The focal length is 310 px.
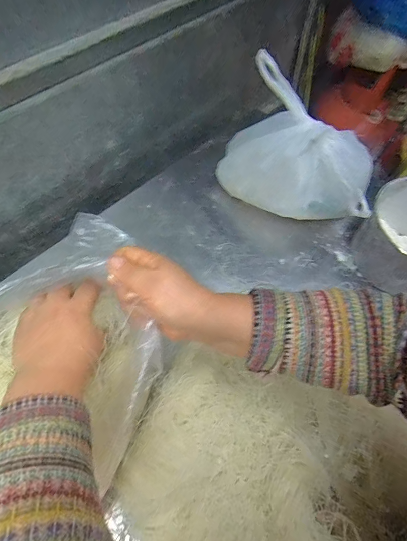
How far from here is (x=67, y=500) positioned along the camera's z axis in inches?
7.68

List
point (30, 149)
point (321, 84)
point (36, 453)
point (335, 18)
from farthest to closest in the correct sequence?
point (321, 84)
point (335, 18)
point (30, 149)
point (36, 453)

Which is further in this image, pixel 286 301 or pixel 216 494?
pixel 216 494

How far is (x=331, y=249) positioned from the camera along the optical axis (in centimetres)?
56.8

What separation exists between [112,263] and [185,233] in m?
0.30

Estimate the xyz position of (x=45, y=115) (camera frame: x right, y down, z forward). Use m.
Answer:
(-0.238, -0.233, 0.468)

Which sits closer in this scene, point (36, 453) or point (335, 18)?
point (36, 453)

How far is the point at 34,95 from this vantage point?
0.45 m

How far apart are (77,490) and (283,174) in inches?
19.80

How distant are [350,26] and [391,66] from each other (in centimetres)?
18.7

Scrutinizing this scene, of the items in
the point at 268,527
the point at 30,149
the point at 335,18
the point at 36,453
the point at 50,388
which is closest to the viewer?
the point at 36,453

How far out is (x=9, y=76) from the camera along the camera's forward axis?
1.359 feet

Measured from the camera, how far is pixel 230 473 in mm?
337

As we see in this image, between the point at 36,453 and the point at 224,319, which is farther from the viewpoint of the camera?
the point at 224,319

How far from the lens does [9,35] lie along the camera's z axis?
0.39m

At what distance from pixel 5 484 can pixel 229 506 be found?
23.4 centimetres

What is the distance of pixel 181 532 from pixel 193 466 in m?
0.07

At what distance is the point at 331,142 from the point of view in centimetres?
48.8

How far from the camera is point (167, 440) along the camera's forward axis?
33.8 cm

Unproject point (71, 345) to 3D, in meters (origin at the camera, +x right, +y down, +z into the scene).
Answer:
(-0.128, 0.073, 0.299)

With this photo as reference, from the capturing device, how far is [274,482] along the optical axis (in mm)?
331

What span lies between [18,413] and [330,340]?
0.850 ft

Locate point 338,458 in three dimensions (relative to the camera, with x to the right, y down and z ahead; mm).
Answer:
(164, 228, 366)
